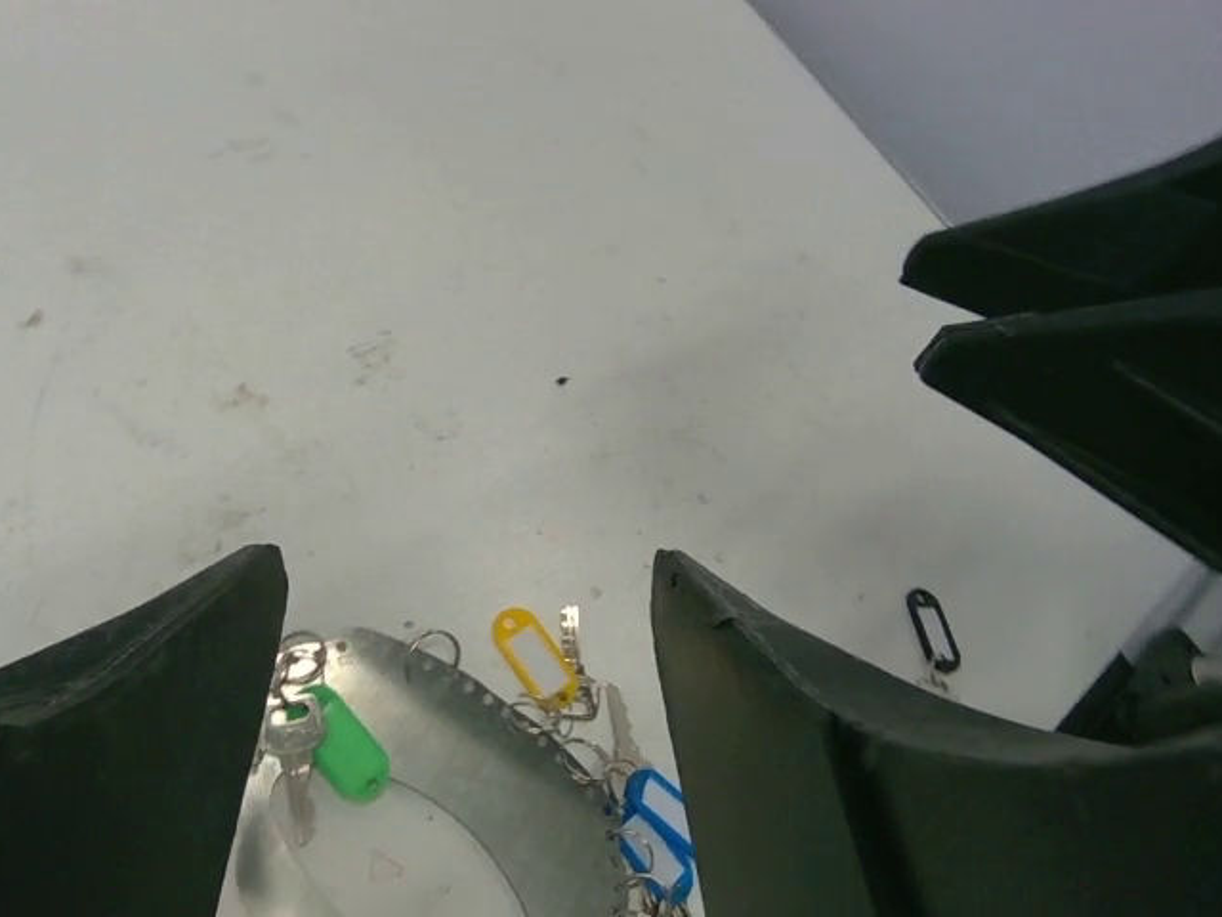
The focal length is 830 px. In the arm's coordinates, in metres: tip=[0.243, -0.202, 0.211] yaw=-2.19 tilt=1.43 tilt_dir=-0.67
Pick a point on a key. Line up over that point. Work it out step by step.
Key: pixel (293, 725)
Where the gripper would land: (293, 766)
Error right in the image ≈ -0.002 m
Error up in the image ≈ 0.015 m
Image right, in the arm's axes = (cos(yaw), sin(yaw)) = (cos(-2.19), sin(-2.19)) = (-0.580, -0.814)
Image up, in the arm's axes = (-sin(yaw), cos(yaw)) = (0.814, -0.580)
Move = error right × image right + error up × image up = -0.002 × (-0.580, -0.814) + 0.015 × (0.814, -0.580) = (0.013, -0.007) m
Goal = tip + move = (0.243, -0.202) + (0.013, -0.007) = (0.256, -0.209) m
Distance to move = √(0.013² + (-0.007)²) = 0.015 m
Already lined up (within 0.02 m)? 0.015 < 0.02, so yes
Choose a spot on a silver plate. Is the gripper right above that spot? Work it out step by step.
Silver plate: pixel (484, 768)
Where the gripper would land: (293, 766)
Error right in the image ≈ 0.076 m
Error up in the image ≈ 0.005 m
Image right, in the arm's axes = (cos(yaw), sin(yaw)) = (cos(-2.19), sin(-2.19)) = (-0.580, -0.814)
Image up, in the arm's axes = (-sin(yaw), cos(yaw)) = (0.814, -0.580)
Move = error right × image right + error up × image up = 0.076 × (-0.580, -0.814) + 0.005 × (0.814, -0.580) = (-0.040, -0.065) m
Goal = tip + move = (0.243, -0.202) + (-0.040, -0.065) = (0.203, -0.267) m
Distance to move = √((-0.040)² + (-0.065)²) = 0.076 m
Lined up (within 0.02 m)? 0.076 ≥ 0.02, so no
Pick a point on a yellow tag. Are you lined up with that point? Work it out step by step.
Yellow tag: pixel (535, 658)
Where the gripper would land: (293, 766)
Error right in the image ≈ 0.099 m
Error up in the image ≈ 0.054 m
Image right, in the arm's axes = (cos(yaw), sin(yaw)) = (cos(-2.19), sin(-2.19)) = (-0.580, -0.814)
Image up, in the arm's axes = (-sin(yaw), cos(yaw)) = (0.814, -0.580)
Move = error right × image right + error up × image up = 0.099 × (-0.580, -0.814) + 0.054 × (0.814, -0.580) = (-0.013, -0.112) m
Goal = tip + move = (0.243, -0.202) + (-0.013, -0.112) = (0.230, -0.314) m
Distance to move = √((-0.013)² + (-0.112)²) = 0.113 m
Lined up (within 0.02 m)? 0.113 ≥ 0.02, so no
